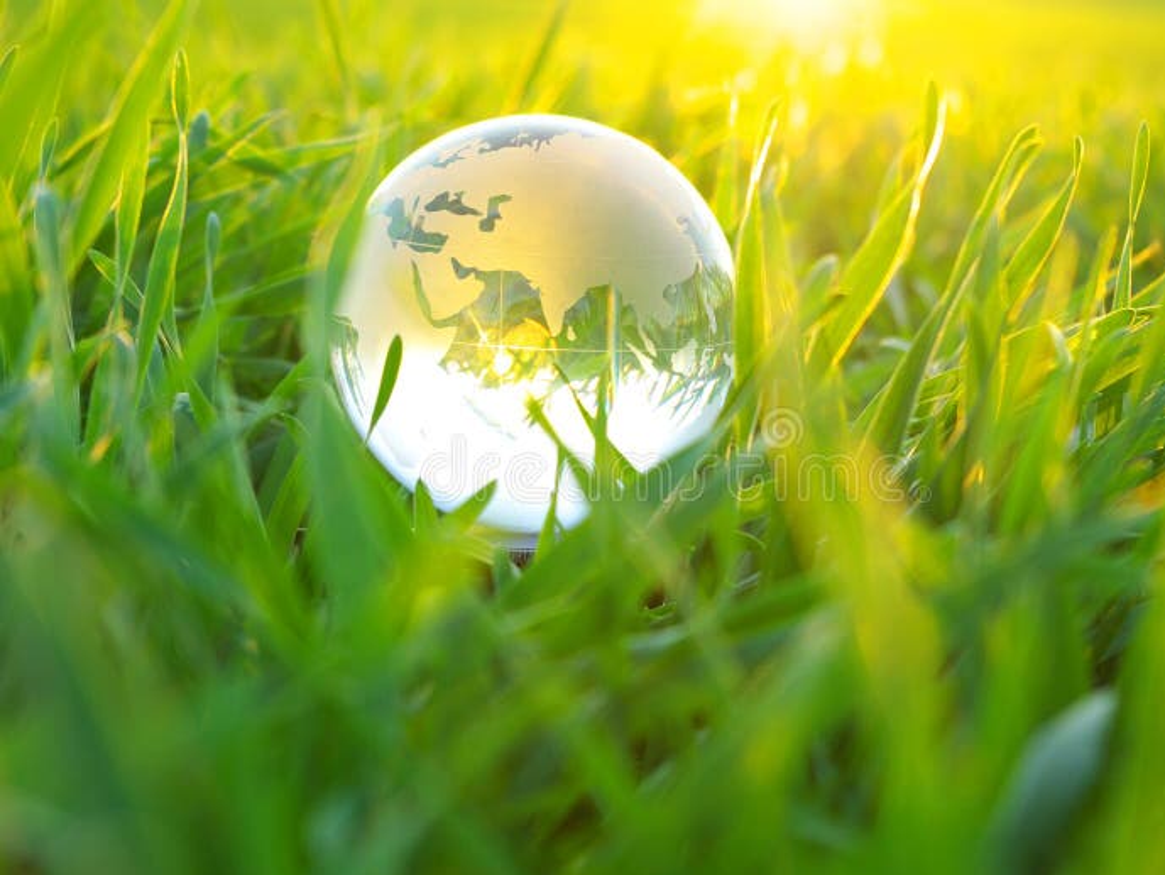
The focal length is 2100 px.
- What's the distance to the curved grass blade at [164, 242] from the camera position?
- Around 41.0 centimeters
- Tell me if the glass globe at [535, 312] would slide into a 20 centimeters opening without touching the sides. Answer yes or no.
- Yes
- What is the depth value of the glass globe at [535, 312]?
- Around 42.3 centimeters
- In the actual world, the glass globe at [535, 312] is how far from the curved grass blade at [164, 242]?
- Around 7.4 centimeters
